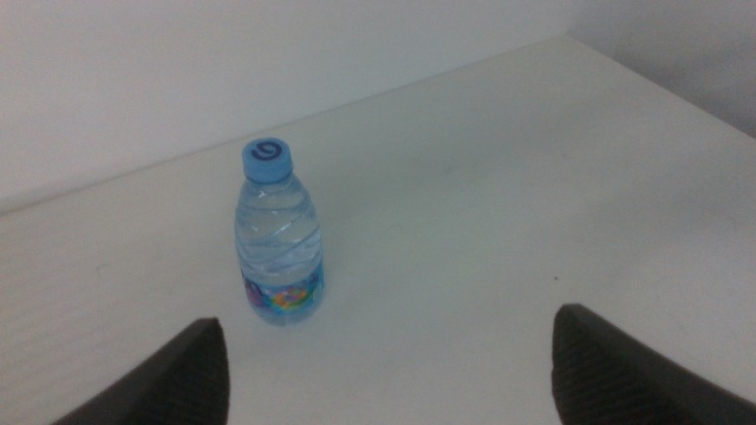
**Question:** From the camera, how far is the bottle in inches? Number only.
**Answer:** 14.7

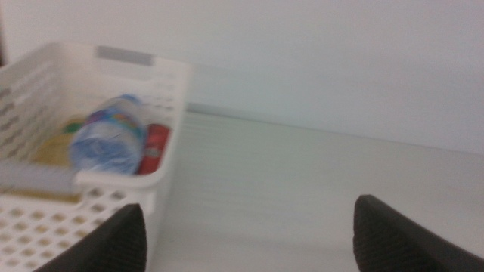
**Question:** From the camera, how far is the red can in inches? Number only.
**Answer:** 17.8

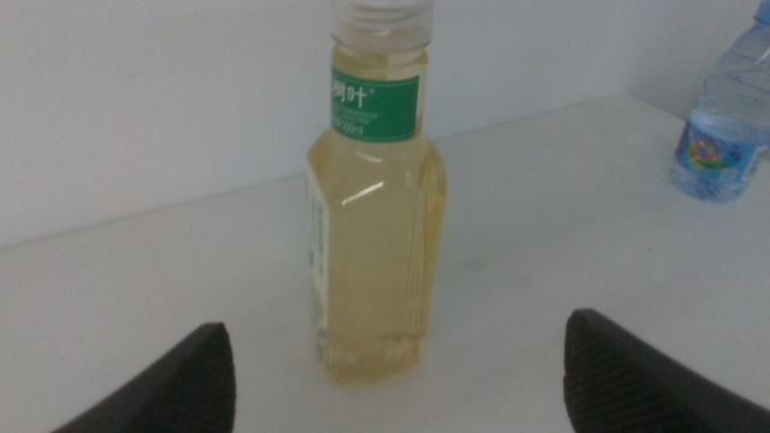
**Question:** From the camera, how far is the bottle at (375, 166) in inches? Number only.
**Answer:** 9.0

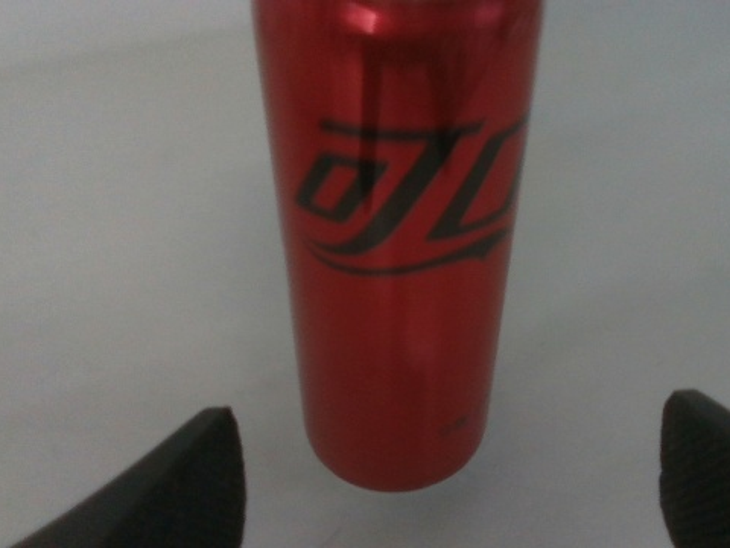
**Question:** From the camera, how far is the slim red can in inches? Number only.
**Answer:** 5.5

